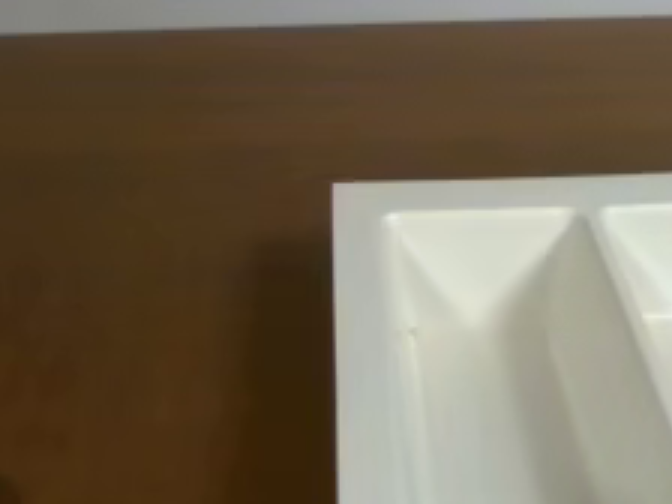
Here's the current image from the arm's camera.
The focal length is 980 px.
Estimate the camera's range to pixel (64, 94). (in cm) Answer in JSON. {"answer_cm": 53.4}
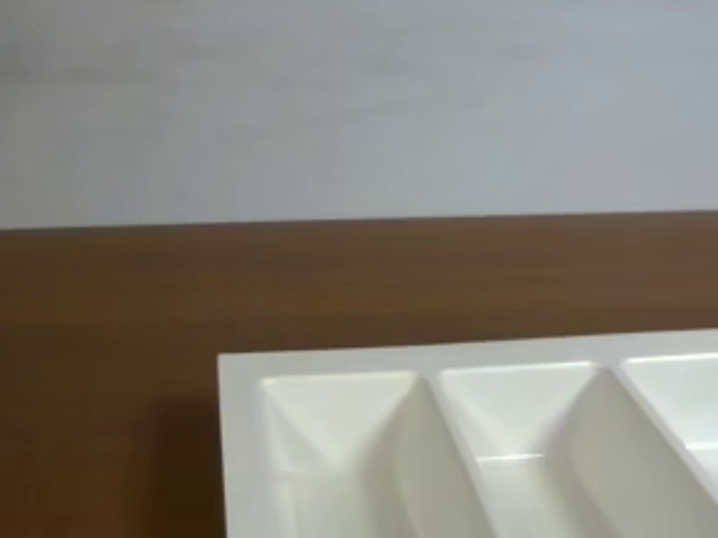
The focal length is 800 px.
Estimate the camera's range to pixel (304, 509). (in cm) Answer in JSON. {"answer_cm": 34.3}
